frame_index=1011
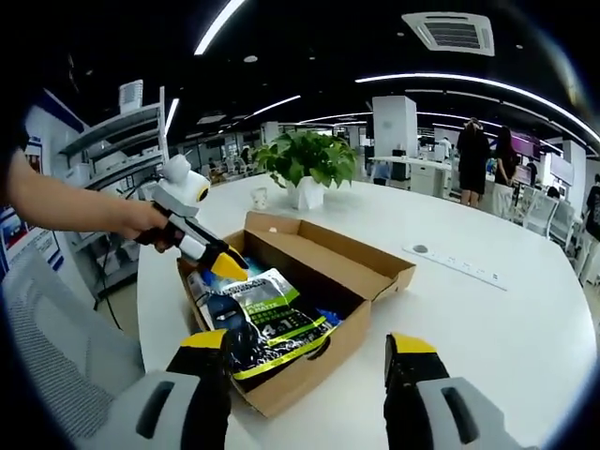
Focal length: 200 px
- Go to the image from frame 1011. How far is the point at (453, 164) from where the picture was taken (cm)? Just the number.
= 214.7
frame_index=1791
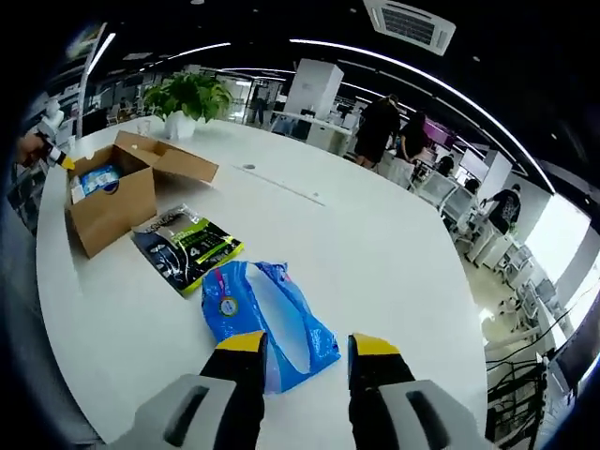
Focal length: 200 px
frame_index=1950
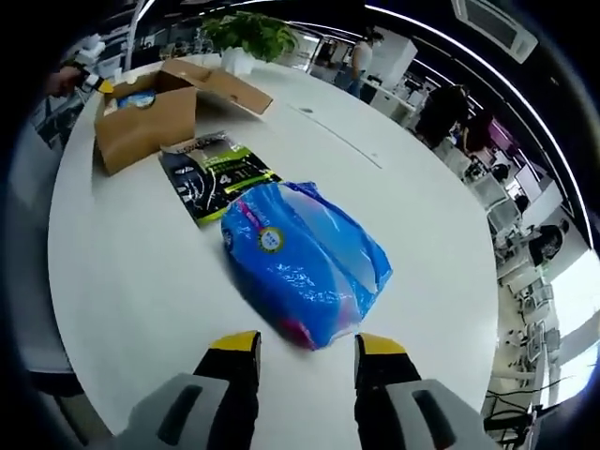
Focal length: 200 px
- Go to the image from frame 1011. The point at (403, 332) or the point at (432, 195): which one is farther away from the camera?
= point at (432, 195)
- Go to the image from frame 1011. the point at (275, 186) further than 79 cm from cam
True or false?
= True
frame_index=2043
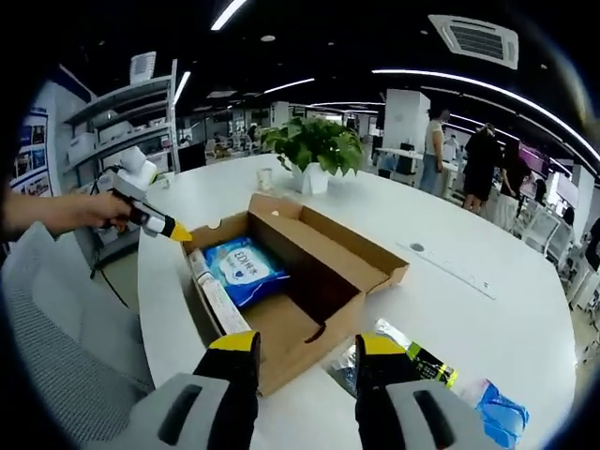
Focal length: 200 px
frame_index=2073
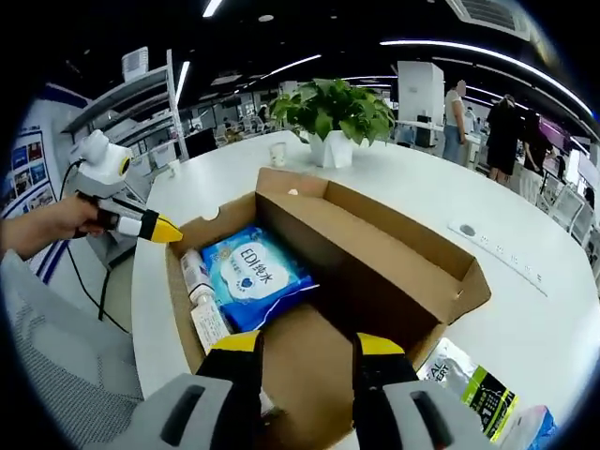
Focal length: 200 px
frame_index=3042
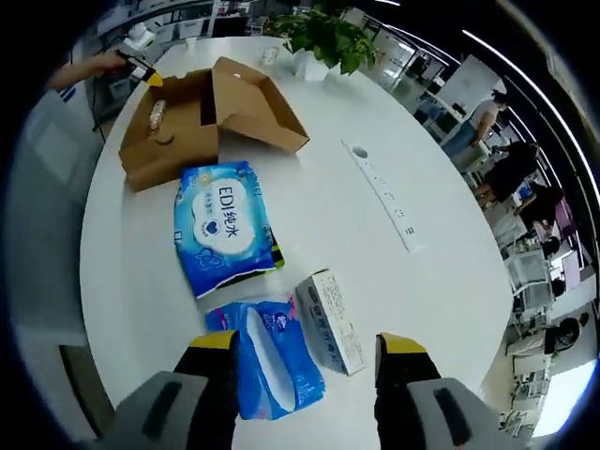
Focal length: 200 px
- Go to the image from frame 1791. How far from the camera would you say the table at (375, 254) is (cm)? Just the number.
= 36.7
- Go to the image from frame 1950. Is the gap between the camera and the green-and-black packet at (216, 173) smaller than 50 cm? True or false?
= True
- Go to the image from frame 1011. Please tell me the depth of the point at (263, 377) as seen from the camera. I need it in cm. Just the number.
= 14.8
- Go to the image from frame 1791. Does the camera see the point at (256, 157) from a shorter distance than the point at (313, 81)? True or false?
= True
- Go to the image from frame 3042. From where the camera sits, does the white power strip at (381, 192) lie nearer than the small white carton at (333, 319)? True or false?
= False
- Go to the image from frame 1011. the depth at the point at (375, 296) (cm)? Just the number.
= 19.7
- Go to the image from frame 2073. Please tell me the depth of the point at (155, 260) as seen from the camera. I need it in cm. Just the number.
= 32.8
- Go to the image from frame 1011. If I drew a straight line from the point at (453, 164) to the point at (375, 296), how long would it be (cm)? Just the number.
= 306.3
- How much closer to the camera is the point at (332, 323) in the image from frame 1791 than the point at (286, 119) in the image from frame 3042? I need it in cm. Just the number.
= 11.8
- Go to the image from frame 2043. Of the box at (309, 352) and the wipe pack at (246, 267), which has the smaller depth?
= box
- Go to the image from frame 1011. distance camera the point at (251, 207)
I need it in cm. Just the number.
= 83.4
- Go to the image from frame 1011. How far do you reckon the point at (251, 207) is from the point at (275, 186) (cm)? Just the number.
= 44.5
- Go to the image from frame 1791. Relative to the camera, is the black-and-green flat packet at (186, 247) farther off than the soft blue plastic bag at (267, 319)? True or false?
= True
